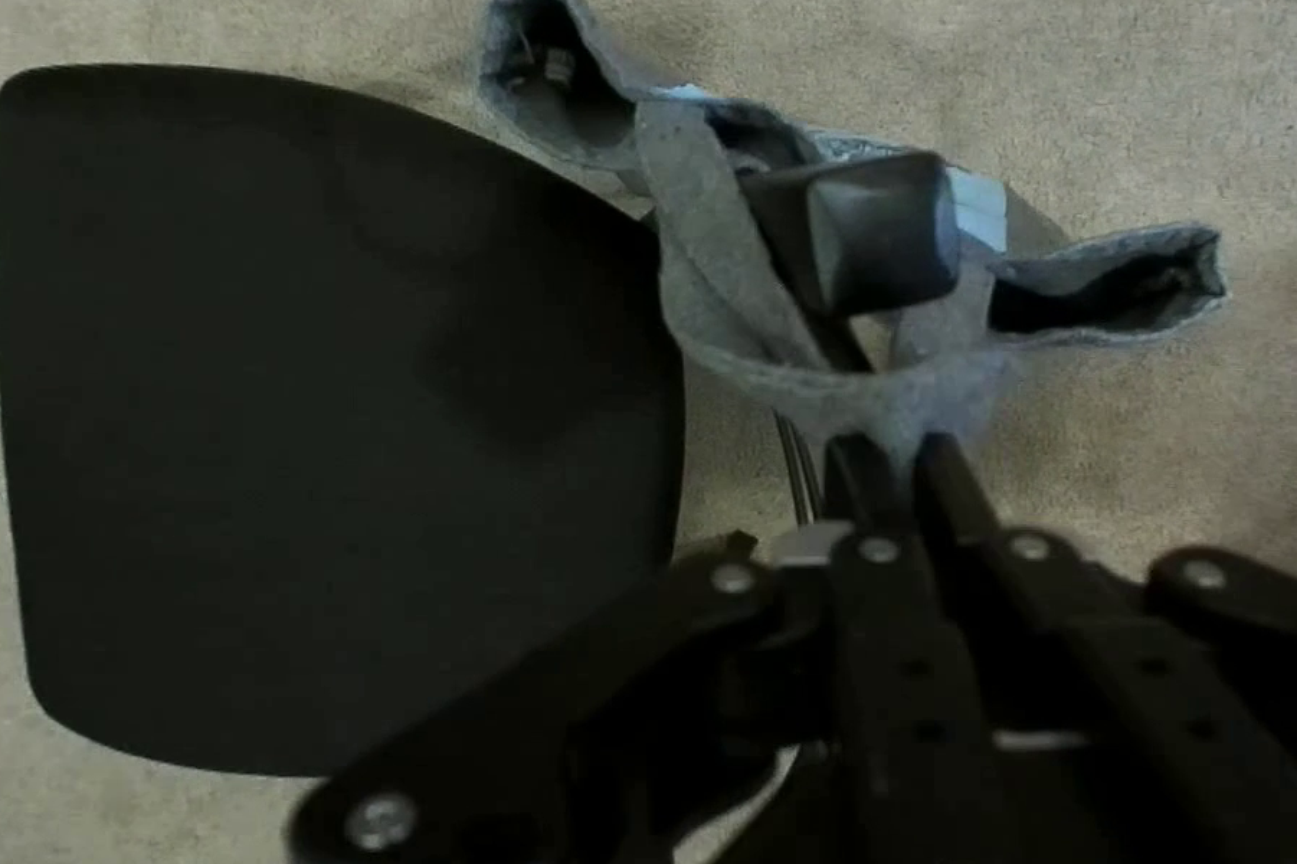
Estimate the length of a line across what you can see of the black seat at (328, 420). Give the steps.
Actual span ≈ 42.0 cm
Edge pixels: (3, 420), (681, 420)
Apparent span = 681 - 3 = 678 px
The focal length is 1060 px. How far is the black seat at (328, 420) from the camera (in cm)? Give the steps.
Depth = focal length · actual span / apparent span = 1060 · 42.0 / 678 = 65.7 cm
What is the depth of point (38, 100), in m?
0.622
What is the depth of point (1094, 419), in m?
1.068
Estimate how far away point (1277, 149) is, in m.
0.986
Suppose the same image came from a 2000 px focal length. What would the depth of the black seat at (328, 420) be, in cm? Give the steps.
Depth = focal length · actual span / apparent span = 2000 · 42.0 / 678 = 123.9 cm
